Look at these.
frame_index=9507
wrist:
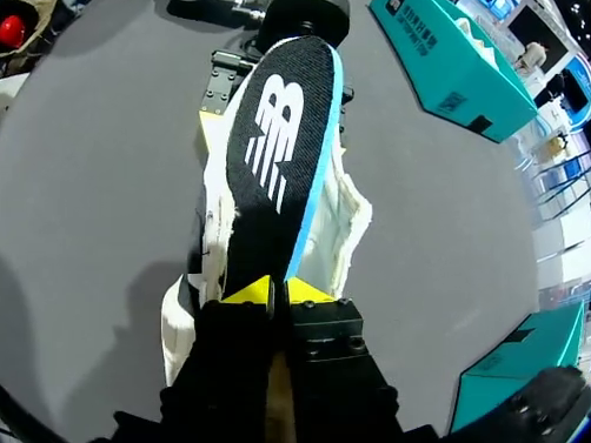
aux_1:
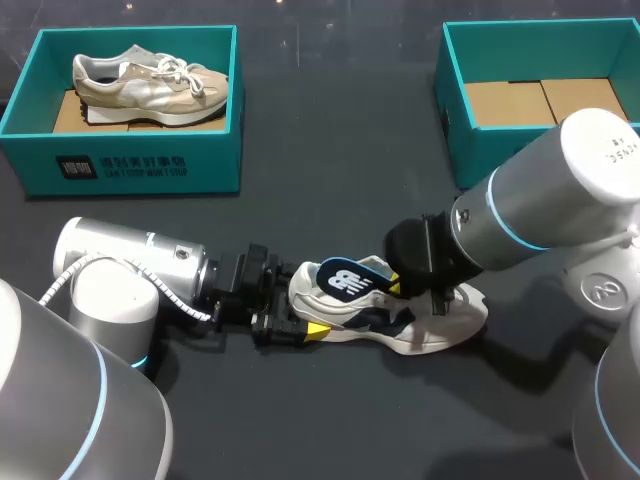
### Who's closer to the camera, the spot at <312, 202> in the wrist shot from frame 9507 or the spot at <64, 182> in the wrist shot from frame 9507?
The spot at <312, 202> in the wrist shot from frame 9507.

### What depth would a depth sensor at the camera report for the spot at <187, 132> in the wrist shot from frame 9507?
About 0.208 m.

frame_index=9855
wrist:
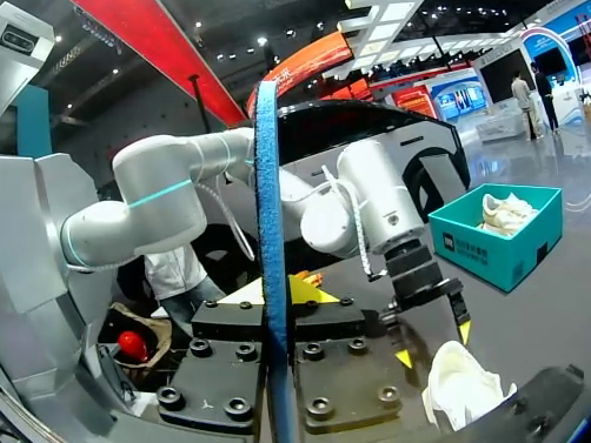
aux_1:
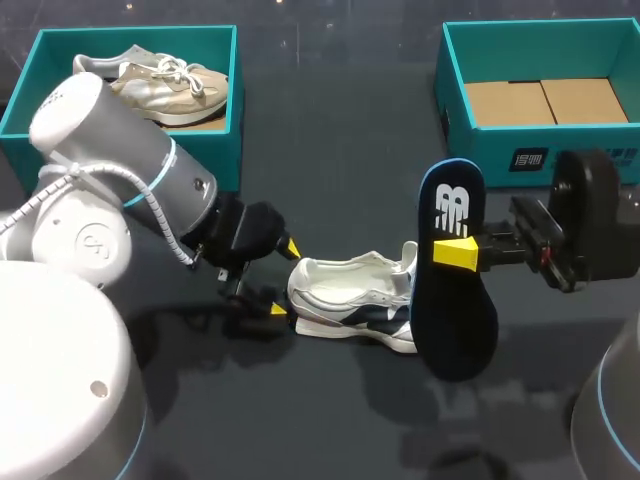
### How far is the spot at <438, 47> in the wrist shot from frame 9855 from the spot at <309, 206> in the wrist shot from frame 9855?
About 9.327 m.

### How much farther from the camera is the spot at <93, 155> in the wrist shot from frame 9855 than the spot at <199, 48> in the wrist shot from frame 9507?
5.074 m.

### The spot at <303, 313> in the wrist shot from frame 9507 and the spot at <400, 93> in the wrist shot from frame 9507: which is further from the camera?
The spot at <400, 93> in the wrist shot from frame 9507.

